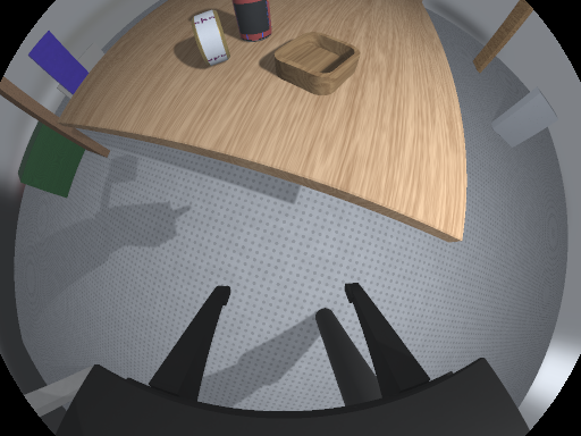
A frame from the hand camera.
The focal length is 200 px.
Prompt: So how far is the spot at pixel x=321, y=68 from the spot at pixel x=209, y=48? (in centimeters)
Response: Approximately 15 cm.

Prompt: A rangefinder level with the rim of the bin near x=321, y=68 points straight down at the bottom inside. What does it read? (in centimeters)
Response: Approximately 2 cm.

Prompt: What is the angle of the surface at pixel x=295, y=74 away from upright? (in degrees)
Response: Approximately 1°.

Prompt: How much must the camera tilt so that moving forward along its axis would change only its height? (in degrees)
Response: Approximately 9°.

